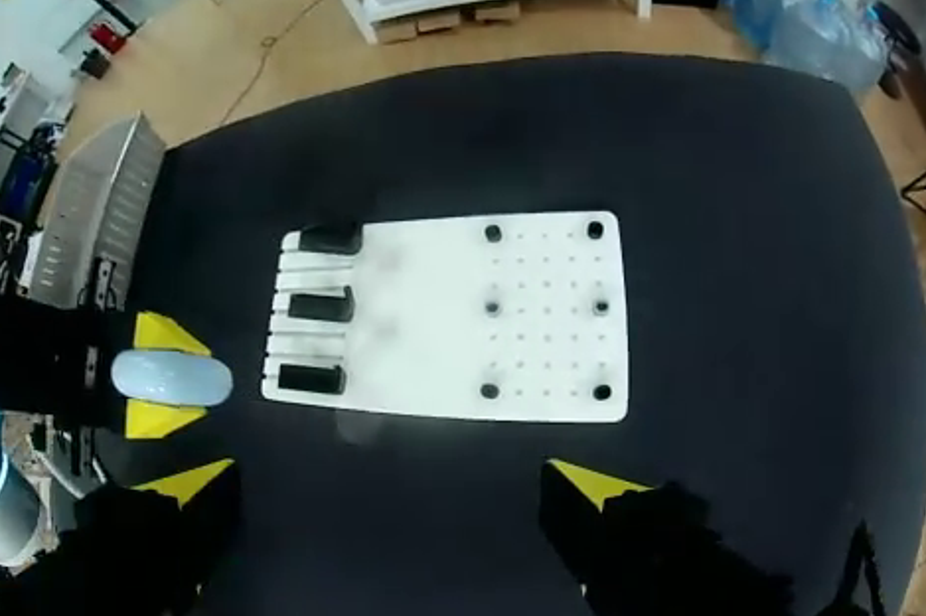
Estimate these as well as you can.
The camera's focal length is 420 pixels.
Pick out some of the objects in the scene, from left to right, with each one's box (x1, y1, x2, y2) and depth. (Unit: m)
1. white perforated board: [263, 211, 628, 423], 0.303 m
2. brown cardboard box: [375, 18, 419, 43], 1.402 m
3. brown cardboard box: [417, 8, 462, 34], 1.336 m
4. brown cardboard box: [472, 0, 521, 24], 1.244 m

